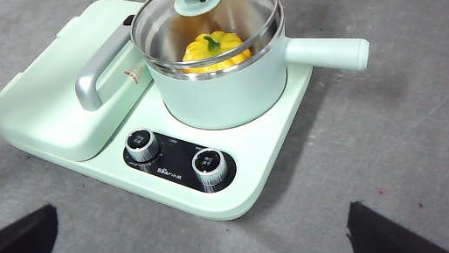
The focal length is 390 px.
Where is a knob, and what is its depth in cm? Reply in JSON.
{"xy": [209, 163], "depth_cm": 39.3}
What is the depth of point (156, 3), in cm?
44.6
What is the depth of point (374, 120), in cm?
46.9
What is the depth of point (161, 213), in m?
0.451
